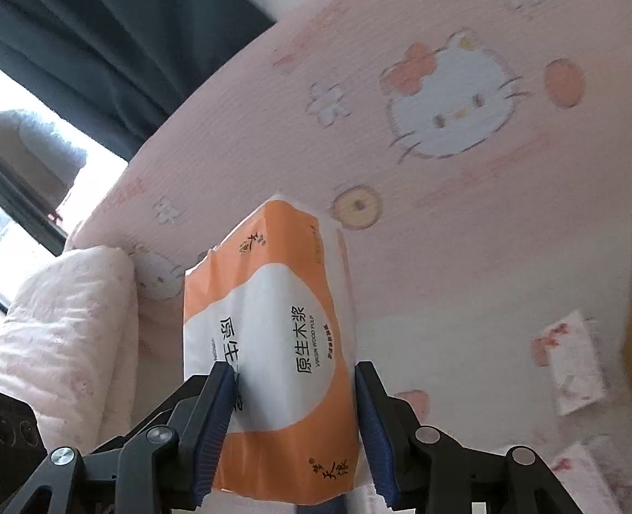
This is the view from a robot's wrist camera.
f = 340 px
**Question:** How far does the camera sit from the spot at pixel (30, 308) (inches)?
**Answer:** 18.8 in

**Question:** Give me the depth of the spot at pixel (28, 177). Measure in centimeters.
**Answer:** 75.6 cm

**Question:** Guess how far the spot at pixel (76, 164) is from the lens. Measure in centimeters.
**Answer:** 81.0 cm

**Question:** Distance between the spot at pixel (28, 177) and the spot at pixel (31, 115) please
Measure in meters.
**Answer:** 0.202 m

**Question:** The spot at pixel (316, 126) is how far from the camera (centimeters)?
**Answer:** 40.9 cm

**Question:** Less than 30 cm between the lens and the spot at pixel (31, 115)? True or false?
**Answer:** false

